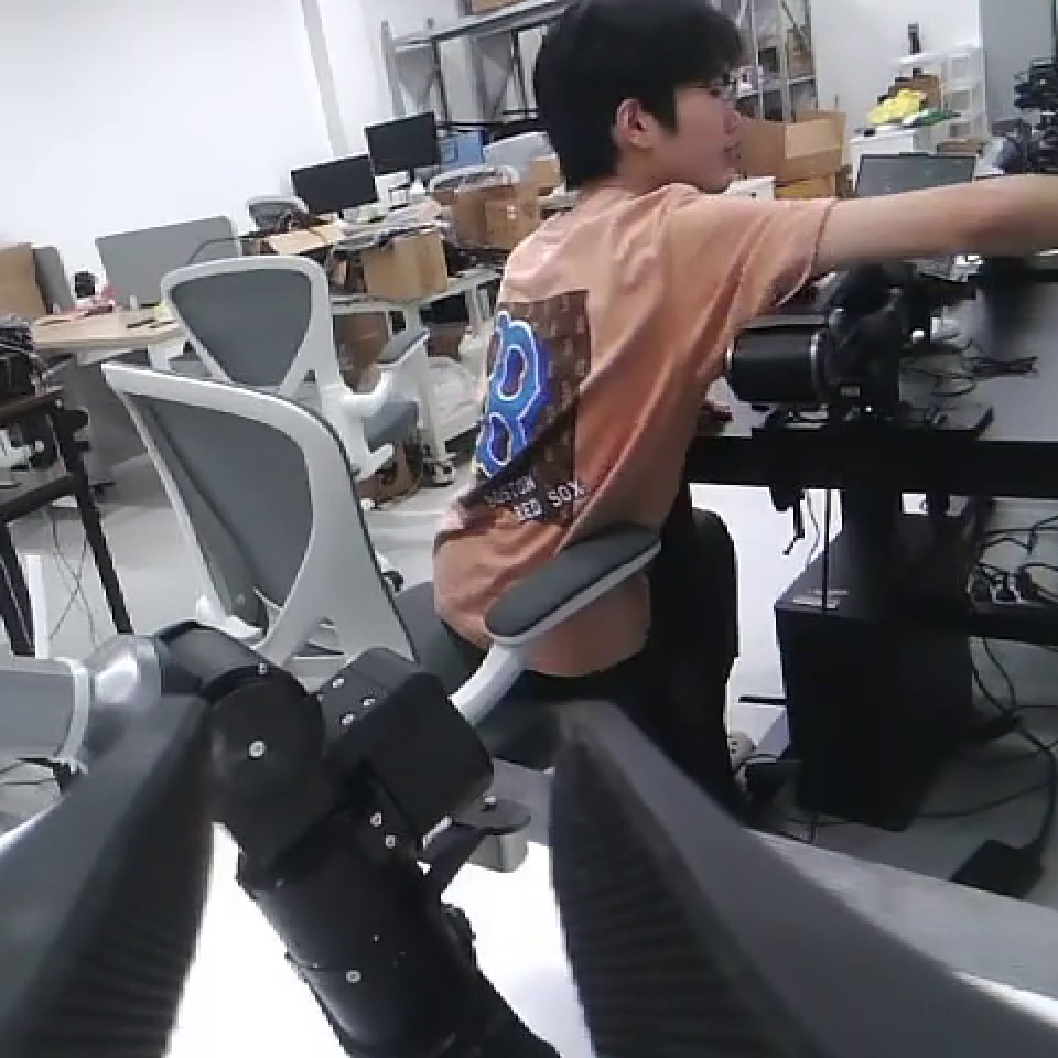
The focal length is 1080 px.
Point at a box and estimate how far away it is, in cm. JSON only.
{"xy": [792, 153], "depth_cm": 607.7}
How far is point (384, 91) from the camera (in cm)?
626.7
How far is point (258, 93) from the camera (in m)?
5.689
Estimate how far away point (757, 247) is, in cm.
114.6
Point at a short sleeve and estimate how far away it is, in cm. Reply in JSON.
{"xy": [737, 252], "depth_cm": 115.5}
